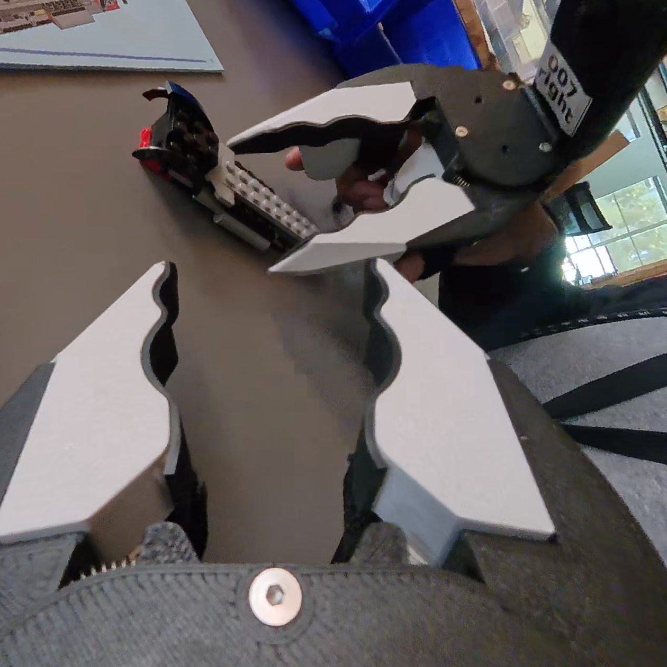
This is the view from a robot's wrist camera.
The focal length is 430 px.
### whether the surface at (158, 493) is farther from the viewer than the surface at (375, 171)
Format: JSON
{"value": false}

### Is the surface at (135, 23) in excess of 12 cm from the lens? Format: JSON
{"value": true}

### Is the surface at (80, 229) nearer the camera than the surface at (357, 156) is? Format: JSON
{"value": true}

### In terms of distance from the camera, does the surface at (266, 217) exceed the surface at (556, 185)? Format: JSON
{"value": false}

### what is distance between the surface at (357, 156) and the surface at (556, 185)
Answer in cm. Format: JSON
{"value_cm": 170.6}

